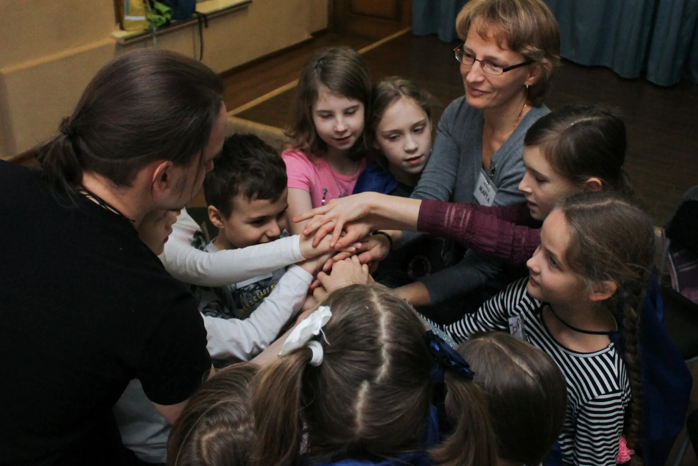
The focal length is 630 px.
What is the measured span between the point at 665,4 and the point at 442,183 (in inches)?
139

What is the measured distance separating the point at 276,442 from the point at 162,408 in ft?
1.01

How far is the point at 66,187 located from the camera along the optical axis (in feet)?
3.38

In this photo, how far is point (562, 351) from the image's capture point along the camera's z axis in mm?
1381

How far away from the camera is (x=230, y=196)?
5.36 ft

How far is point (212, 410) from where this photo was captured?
3.33 feet

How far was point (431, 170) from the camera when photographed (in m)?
1.83

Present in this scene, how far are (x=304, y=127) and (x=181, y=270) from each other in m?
0.60

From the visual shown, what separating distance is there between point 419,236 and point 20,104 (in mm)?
2731

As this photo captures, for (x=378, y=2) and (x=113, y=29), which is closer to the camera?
(x=113, y=29)

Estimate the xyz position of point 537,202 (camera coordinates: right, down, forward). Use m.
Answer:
(0.45, -0.07, 1.53)

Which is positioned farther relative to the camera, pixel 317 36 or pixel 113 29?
pixel 317 36

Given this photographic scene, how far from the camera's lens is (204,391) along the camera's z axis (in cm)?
104

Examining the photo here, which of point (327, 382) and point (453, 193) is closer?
point (327, 382)

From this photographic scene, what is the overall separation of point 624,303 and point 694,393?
1051 millimetres

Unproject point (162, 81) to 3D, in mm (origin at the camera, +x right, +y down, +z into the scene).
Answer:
(-313, -255, 1059)

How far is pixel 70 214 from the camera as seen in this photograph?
100cm

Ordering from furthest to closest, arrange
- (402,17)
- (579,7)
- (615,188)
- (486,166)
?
(402,17) → (579,7) → (486,166) → (615,188)

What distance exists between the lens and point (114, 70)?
1.07 m

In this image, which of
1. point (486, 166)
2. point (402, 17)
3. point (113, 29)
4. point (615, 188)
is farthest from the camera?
point (402, 17)

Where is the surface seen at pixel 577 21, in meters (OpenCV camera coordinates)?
(1.71, -1.58, 4.78)

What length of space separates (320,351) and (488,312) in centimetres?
81

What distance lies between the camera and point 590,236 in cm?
126
